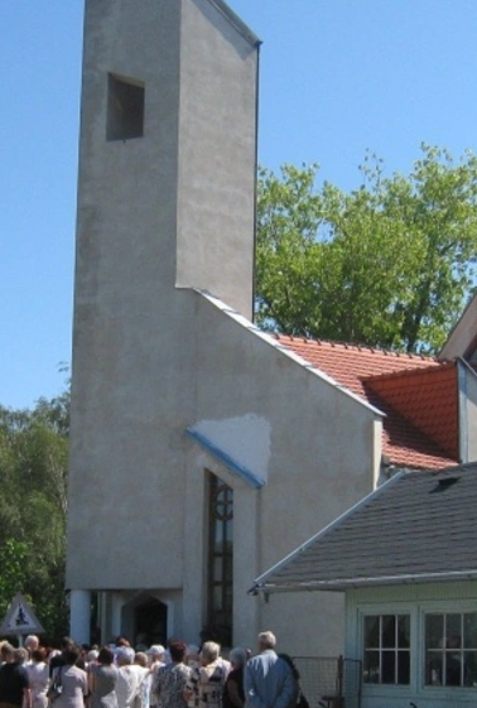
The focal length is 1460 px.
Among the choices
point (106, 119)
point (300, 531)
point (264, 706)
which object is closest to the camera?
point (264, 706)

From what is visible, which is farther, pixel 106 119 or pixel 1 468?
pixel 1 468

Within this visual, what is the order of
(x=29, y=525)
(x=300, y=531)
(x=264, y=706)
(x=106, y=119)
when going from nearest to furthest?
(x=264, y=706) → (x=300, y=531) → (x=106, y=119) → (x=29, y=525)

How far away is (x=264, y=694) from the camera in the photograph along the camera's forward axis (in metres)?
16.8

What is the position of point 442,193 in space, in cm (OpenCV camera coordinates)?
(805, -633, 5806)

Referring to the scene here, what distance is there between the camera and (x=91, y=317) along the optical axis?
103ft

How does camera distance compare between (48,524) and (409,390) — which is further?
(48,524)

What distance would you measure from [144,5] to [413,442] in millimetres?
11144

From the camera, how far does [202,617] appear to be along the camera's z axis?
93.6 feet

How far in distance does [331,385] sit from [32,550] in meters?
26.2

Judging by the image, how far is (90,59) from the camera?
32089mm

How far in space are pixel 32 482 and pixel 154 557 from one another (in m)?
25.1

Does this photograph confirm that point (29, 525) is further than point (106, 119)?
Yes

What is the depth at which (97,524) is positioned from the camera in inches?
1212

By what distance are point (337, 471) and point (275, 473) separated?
5.36 ft

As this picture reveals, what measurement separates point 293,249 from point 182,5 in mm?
25846

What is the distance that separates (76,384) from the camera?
31.6 m

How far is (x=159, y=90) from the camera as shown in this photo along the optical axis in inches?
1220

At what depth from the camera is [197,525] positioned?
28971 millimetres

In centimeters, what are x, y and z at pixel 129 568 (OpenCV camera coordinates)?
(-225, 442, 3006)

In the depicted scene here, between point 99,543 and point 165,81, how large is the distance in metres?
9.85

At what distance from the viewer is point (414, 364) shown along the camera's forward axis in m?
34.1

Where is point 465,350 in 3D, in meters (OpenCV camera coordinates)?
(5.52, -0.09, 35.73)
